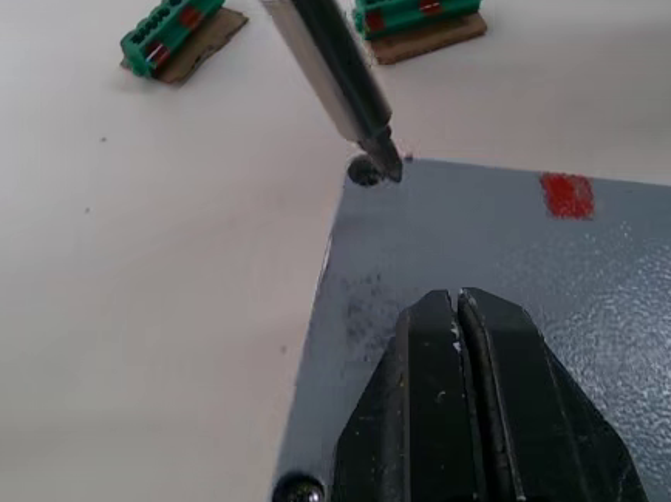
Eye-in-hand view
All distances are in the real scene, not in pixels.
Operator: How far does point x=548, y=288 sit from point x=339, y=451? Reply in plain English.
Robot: My estimate is 5 centimeters.
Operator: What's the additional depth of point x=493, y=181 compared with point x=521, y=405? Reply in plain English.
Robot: It's 5 centimeters deeper.
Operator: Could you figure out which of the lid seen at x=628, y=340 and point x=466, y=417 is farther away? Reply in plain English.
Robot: The lid seen at x=628, y=340, it's more distant.
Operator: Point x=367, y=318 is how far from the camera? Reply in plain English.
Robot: I'd estimate 10 centimeters.
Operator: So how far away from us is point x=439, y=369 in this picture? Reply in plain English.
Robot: The camera is 7 centimeters from point x=439, y=369.
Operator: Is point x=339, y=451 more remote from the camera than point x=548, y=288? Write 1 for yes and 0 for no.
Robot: 0
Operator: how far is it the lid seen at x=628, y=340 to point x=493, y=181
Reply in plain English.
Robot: ~4 centimeters
